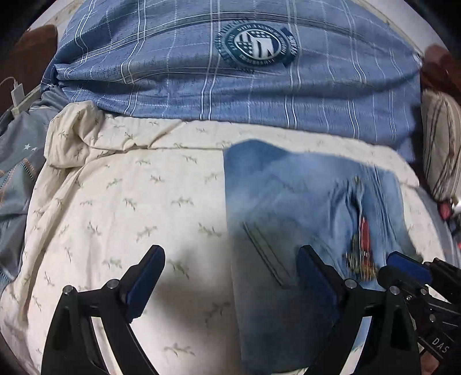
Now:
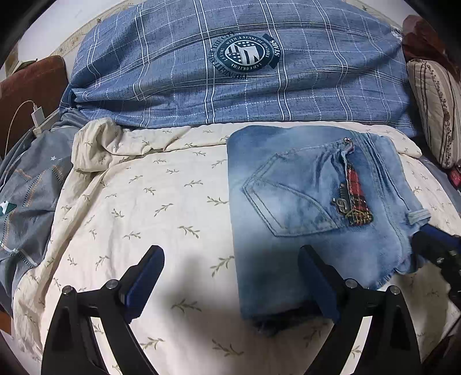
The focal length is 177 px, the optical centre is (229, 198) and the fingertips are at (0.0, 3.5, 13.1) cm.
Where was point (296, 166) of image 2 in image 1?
[306, 200]
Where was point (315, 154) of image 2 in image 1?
[326, 189]
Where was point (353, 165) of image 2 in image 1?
[365, 212]
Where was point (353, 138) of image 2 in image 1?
[362, 175]
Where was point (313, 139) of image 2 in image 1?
[324, 171]
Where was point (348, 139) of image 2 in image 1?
[359, 177]
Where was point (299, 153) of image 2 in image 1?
[309, 187]
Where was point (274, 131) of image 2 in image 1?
[282, 155]
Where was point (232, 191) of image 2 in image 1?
[230, 225]
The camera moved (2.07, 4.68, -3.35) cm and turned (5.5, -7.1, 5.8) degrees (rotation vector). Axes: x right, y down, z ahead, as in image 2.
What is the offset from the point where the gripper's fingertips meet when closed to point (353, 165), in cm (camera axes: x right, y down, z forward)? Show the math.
Same point in image 1: (365, 212)
Lens distortion: too large to triangulate
Estimated depth ≈ 14.1 cm
Right of the camera ≈ 12.1 cm
Down from the camera ≈ -3.2 cm
Offset = (right, down, depth) − fingertips = (12.1, -3.2, 14.1) − (0.0, 3.5, 13.1) = (12.1, -6.7, 1.0) cm
Between the fingers? no
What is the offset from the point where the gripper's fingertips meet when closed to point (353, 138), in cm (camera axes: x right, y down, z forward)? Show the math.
Same point in image 1: (362, 175)
Lens distortion: too large to triangulate
Estimated depth ≈ 17.3 cm
Right of the camera ≈ 15.5 cm
Down from the camera ≈ -7.4 cm
Offset = (right, down, depth) − fingertips = (15.5, -7.4, 17.3) − (0.0, 3.5, 13.1) = (15.5, -10.9, 4.2) cm
Between the fingers? no
